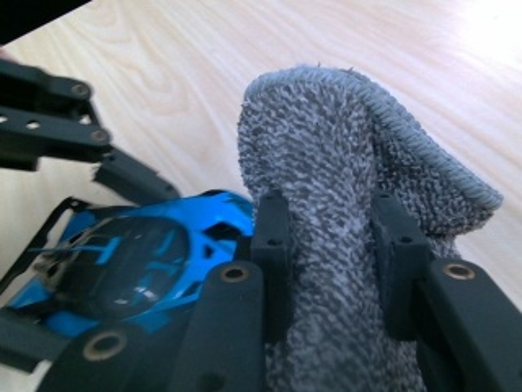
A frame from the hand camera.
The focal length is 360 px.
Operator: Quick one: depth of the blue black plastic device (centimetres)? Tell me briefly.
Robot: That's 13.1 cm.
